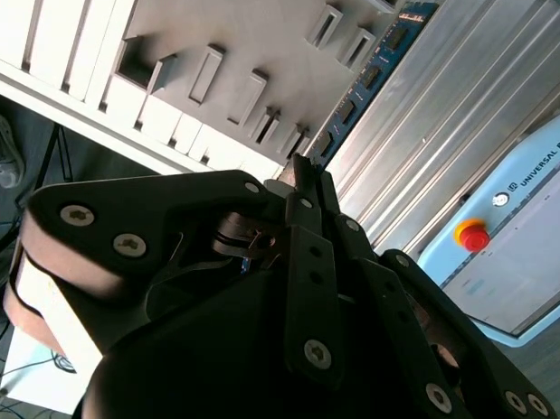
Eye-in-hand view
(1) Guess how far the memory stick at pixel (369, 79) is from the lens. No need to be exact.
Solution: 0.15 meters.
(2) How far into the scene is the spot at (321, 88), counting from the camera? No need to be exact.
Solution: 0.36 meters.
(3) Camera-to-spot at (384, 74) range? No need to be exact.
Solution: 0.15 meters.
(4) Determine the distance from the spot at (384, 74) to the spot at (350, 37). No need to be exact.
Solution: 0.22 meters.
